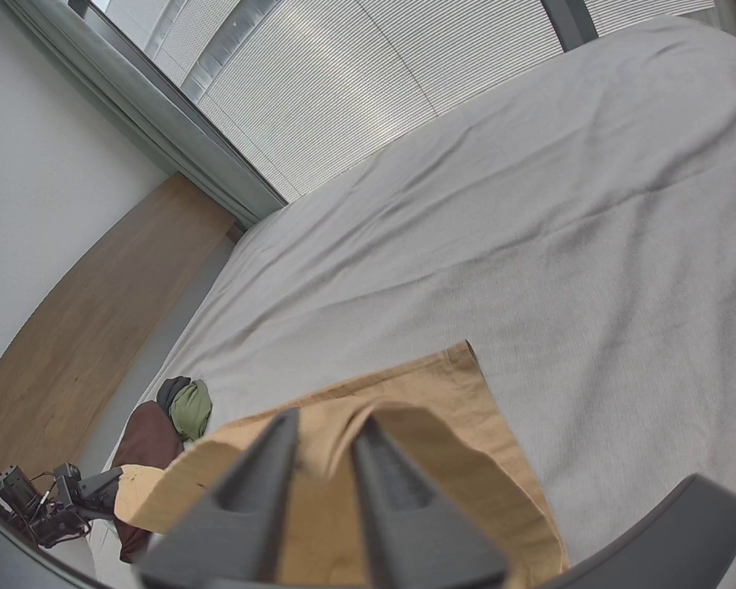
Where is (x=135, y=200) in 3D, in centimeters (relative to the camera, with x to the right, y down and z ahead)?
(-101.5, -40.2, 86.9)

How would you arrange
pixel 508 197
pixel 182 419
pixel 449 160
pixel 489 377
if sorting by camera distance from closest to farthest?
pixel 489 377 → pixel 508 197 → pixel 182 419 → pixel 449 160

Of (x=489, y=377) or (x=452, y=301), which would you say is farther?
(x=452, y=301)

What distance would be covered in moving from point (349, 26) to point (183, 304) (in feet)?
4.010

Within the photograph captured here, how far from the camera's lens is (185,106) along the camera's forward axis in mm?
844

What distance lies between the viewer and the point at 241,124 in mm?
954

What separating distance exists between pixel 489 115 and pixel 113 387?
1379 mm

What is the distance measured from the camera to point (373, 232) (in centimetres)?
52.0

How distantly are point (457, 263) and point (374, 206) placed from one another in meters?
0.309

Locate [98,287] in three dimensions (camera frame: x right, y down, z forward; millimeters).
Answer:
(-948, -2, 665)

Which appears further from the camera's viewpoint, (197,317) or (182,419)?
(197,317)

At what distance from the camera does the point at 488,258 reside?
319 millimetres

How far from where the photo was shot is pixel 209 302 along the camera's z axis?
34.82 inches

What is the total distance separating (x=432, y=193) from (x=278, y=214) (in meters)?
0.812

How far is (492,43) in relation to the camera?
25.47 inches

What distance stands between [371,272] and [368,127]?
2.540ft

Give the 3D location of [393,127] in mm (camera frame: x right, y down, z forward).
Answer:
(116, -628, 917)

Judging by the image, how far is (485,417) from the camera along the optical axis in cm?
21.0

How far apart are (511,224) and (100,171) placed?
147.0cm

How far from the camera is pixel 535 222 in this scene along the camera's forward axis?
306 mm

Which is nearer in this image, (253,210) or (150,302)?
(150,302)

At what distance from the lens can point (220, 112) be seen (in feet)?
2.998

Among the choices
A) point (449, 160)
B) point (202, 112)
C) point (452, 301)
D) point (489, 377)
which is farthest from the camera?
point (202, 112)
